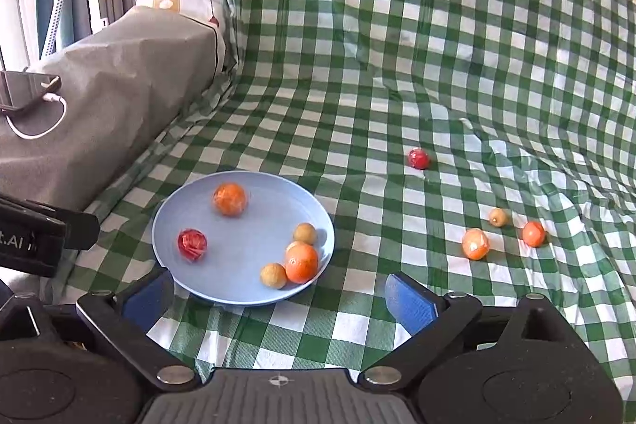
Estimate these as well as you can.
Which direction, right or left, would the red wrapped-looking fruit near <192, 245> need to go to end up on the other side of the large orange fruit near <301, 262> as seen by the camera?
Right

Using only one horizontal arrow key, which one, right or left, walks a crosshair from the large orange fruit near <301, 262> onto the red wrapped-looking fruit near <192, 245>?
Left

